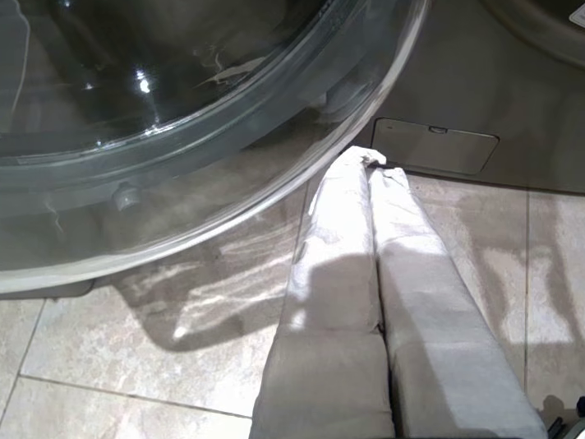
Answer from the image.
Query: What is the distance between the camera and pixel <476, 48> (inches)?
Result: approx. 21.6 in
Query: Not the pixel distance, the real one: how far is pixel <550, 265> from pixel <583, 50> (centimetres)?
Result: approx. 34.4 cm
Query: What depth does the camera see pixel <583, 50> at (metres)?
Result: approx. 0.535 m
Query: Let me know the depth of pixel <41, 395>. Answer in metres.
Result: approx. 0.748 m
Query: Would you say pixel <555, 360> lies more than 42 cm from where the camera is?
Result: yes
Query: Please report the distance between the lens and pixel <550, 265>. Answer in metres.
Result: approx. 0.769 m
